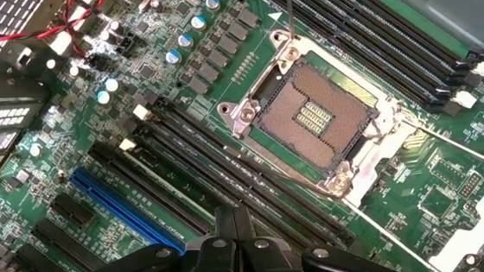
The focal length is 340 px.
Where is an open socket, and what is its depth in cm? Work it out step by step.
Position in the image: (315, 117)
Opposite edges: (278, 170), (353, 68)
Size in pixels = √((353 - 278)² + (170 - 68)²) = 127 px
True size ≈ 7.8 cm
Depth = focal length · true size / size in pixels = 340 · 7.8 / 127 = 20.9 cm
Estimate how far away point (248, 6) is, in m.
0.215
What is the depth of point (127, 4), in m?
0.218
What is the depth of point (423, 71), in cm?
20.8
